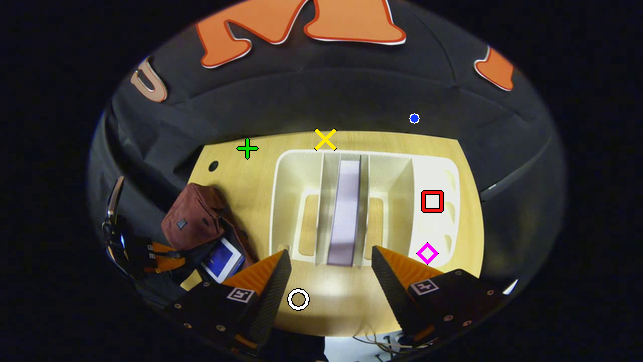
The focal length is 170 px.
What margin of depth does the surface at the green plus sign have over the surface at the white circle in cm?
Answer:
About 21 cm
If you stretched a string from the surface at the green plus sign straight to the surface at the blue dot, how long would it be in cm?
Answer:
About 55 cm
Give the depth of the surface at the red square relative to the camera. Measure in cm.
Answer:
About 23 cm
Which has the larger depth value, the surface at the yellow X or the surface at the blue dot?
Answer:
The surface at the yellow X
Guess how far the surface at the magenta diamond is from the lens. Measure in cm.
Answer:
About 21 cm
